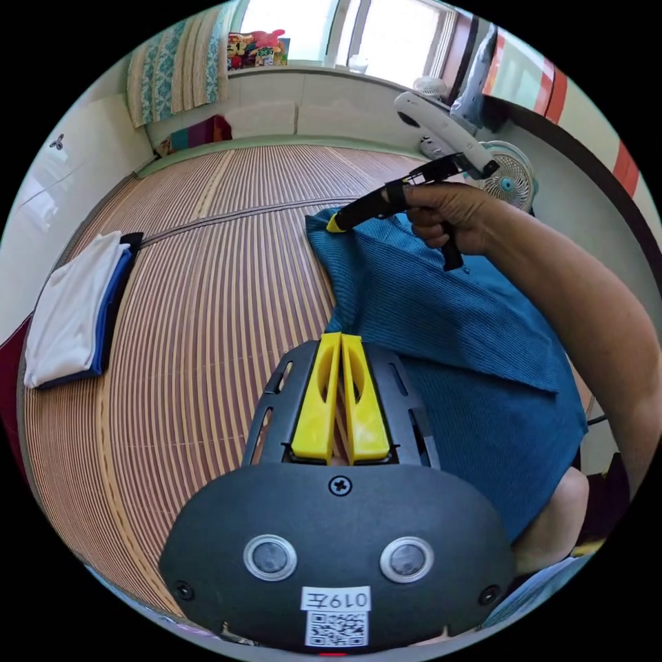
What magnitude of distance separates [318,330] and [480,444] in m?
0.266

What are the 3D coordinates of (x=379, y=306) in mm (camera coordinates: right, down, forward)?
(58, -39, 244)

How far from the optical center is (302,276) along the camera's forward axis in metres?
0.271

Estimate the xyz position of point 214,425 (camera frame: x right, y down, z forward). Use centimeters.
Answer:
(-12.9, 9.5, 17.3)

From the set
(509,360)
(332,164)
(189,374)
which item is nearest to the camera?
(189,374)

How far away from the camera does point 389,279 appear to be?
0.275 metres

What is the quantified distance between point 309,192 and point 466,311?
0.446 metres

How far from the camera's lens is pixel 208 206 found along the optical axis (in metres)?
0.352

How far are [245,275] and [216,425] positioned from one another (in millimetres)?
206

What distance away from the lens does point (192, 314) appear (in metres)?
0.227

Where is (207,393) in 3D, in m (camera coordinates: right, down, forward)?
(-0.143, 0.063, 0.187)

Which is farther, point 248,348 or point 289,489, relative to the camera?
point 248,348

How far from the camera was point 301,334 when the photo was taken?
230 millimetres

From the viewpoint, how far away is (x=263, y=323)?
232 mm

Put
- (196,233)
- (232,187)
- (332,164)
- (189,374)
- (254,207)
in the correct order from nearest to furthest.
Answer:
1. (189,374)
2. (196,233)
3. (254,207)
4. (232,187)
5. (332,164)

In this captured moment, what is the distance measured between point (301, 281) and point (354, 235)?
12.4 cm

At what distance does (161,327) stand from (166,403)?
0.363ft

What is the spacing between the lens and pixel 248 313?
236 mm

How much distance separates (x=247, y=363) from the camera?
20.7 cm

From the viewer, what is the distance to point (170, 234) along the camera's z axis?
0.300m

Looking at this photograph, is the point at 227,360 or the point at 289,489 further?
the point at 227,360

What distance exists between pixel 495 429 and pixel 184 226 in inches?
27.06

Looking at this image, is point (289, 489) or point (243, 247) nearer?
point (289, 489)
